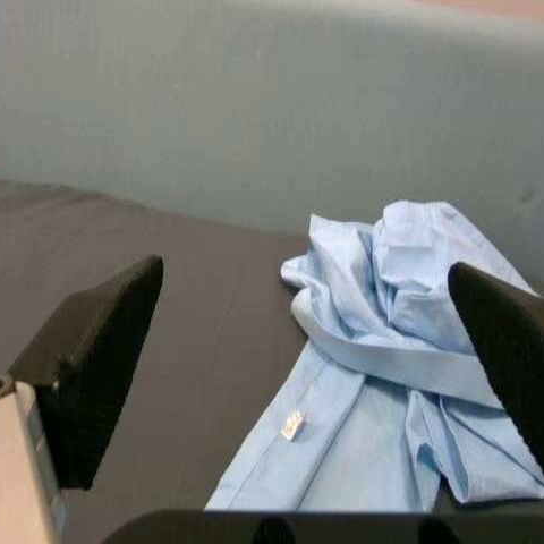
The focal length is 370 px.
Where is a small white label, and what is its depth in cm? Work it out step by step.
Location: (294, 424)
Edges: (284, 437), (301, 413)
Span in pixels = √((301 - 284)² + (437 - 413)²) = 29 px
True span ≈ 2.9 cm
Depth = focal length × true span / span in pixels = 370 × 2.9 / 29 = 37.0 cm
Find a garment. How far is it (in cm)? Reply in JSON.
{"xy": [389, 388], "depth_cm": 43.0}
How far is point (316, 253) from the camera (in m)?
0.534
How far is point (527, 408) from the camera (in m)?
0.092
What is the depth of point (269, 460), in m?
0.343
